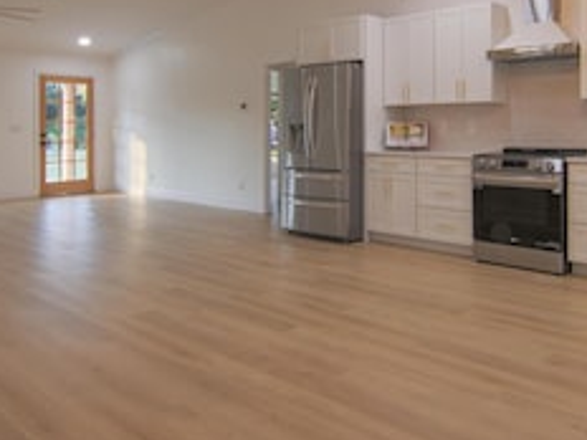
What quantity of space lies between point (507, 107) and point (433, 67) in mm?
785

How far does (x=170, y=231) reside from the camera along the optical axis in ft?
23.1

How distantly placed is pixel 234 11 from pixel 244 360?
6.26 meters

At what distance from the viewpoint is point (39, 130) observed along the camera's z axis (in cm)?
1050

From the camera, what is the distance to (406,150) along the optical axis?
6151 mm

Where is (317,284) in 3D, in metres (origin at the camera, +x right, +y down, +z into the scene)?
(0.20, 0.43, 4.66)

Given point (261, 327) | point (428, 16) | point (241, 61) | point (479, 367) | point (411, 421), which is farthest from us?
point (241, 61)

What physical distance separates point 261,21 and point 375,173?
122 inches

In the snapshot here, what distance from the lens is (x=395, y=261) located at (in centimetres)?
535

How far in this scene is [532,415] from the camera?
2529 mm

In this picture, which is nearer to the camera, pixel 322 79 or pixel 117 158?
pixel 322 79

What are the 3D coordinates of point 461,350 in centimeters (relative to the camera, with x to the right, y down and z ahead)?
(88, 64, 325)

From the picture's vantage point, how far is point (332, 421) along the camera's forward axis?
258 centimetres

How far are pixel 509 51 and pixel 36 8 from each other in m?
6.30

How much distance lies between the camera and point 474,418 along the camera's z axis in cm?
254

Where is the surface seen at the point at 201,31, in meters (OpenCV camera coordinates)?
(-1.32, -2.81, 8.94)

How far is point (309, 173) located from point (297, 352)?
3.36 metres

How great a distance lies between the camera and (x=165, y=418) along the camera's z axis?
2.66 metres

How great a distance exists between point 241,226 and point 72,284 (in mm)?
2835

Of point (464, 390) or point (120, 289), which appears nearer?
point (464, 390)

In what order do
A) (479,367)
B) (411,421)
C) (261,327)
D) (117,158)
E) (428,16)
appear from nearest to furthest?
(411,421), (479,367), (261,327), (428,16), (117,158)

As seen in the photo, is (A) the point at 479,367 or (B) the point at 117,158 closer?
(A) the point at 479,367

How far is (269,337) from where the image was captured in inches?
140
